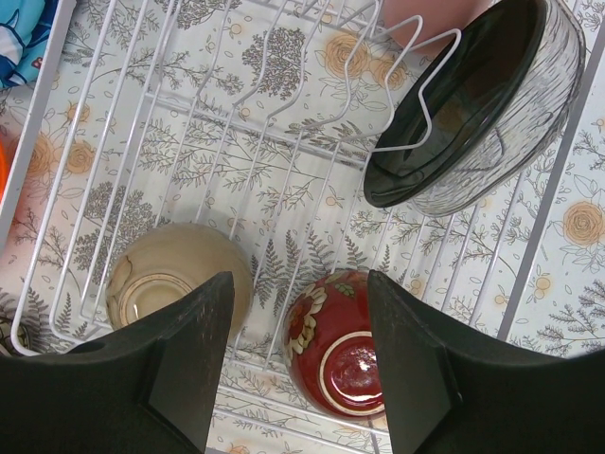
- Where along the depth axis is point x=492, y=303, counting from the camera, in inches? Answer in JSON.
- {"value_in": 13.1}
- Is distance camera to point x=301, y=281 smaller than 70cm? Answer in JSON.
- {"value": true}
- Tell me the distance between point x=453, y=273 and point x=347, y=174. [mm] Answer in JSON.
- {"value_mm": 129}
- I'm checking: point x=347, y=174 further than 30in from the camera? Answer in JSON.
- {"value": false}
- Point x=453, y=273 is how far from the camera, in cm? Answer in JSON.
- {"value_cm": 33.1}
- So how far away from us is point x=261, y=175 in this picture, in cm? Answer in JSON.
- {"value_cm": 32.7}
